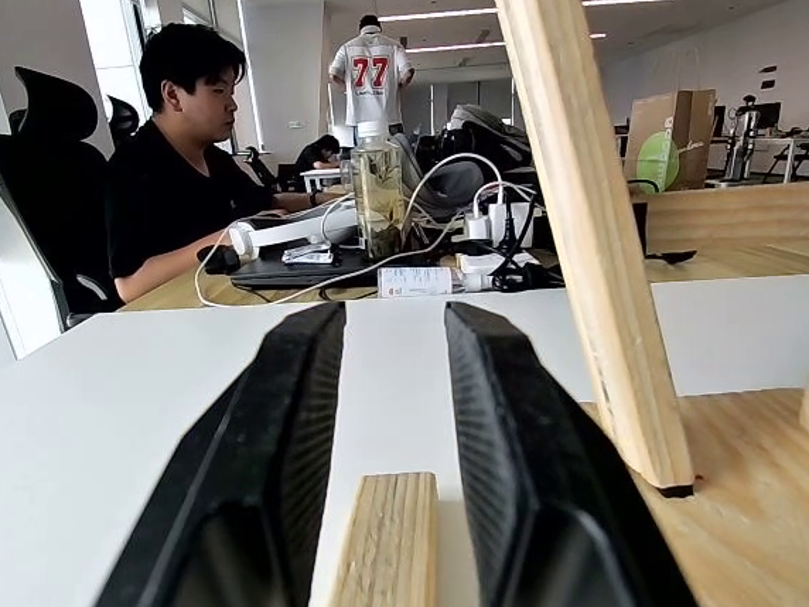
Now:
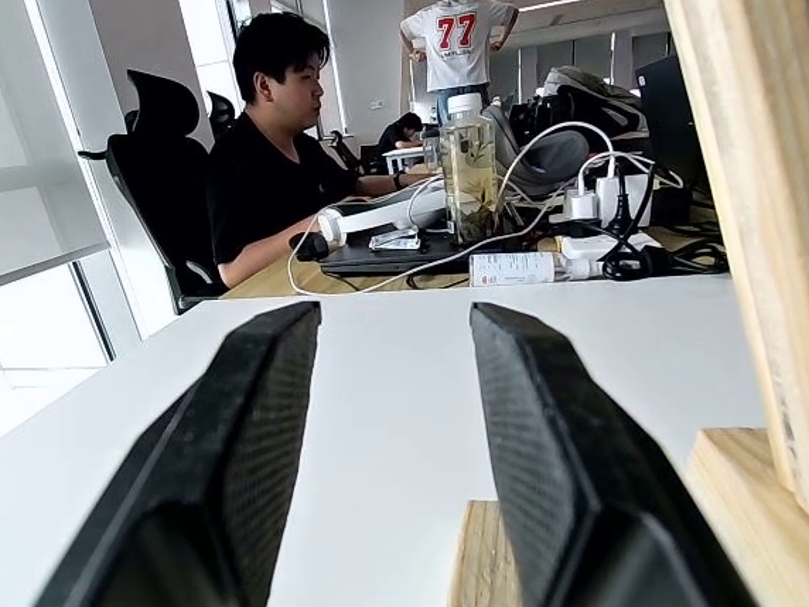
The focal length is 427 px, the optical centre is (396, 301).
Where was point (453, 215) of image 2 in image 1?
[364, 232]
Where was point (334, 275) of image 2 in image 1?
[245, 287]
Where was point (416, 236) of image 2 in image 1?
[329, 251]
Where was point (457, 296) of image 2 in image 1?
[369, 306]
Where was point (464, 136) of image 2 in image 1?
[373, 159]
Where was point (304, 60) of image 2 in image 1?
[217, 73]
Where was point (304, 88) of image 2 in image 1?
[216, 101]
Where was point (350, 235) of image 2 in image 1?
[262, 249]
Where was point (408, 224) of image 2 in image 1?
[321, 239]
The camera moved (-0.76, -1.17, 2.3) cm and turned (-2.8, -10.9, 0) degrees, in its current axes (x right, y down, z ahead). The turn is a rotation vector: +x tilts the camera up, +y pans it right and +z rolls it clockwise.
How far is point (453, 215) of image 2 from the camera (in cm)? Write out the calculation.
In image 1: (364, 232)
Lens distortion: small
With the camera's turn undone = (364, 232) rotated by (2.8, 10.9, 0) degrees = (446, 210)
Shift in x = 446 - 453 = -7 px, too small to triangulate
Depth ~ 56.6 cm
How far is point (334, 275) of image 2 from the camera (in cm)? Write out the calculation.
In image 1: (245, 287)
Lens distortion: small
With the camera's turn undone = (245, 287) rotated by (2.8, 10.9, 0) degrees = (331, 267)
Shift in y = 267 - 275 = -8 px, too small to triangulate
Depth ~ 63.4 cm
